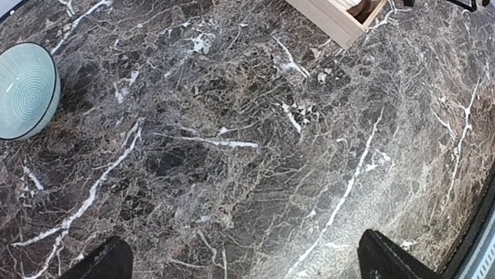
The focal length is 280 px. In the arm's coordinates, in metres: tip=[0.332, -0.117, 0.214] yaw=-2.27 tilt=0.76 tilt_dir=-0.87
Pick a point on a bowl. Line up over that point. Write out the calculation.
Bowl: pixel (21, 79)
Where the gripper would land: (216, 217)
Gap right in the image ≈ -0.242 m
Gap up in the image ≈ 0.140 m
Image right, in the arm's axes = (cos(yaw), sin(yaw)) = (cos(-2.27), sin(-2.27)) = (-0.644, -0.765)
Image up, in the arm's axes = (-sin(yaw), cos(yaw)) = (0.765, -0.644)
Move = gap right × image right + gap up × image up = -0.242 × (-0.644, -0.765) + 0.140 × (0.765, -0.644) = (0.263, 0.095) m
Target = tip + move = (0.332, -0.117) + (0.263, 0.095) = (0.595, -0.022) m
Distance to move = √(0.263² + 0.095²) = 0.280 m
Lined up before the move (within 0.02 m)? 0.280 ≥ 0.02, so no
